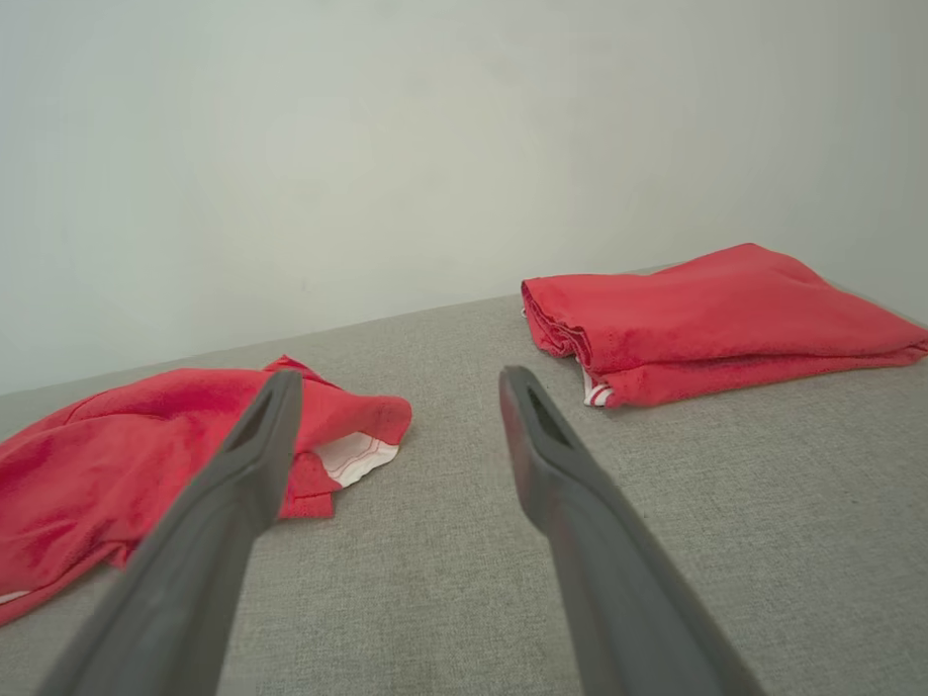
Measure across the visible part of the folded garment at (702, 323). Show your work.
Real size ≈ 21.0 cm
Edges: (541, 349), (863, 299)
Size in pixels = √((863 − 541)² + (349 − 299)²) = 326 px
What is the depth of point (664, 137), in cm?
56.3
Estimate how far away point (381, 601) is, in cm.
21.2
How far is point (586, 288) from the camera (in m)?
0.379
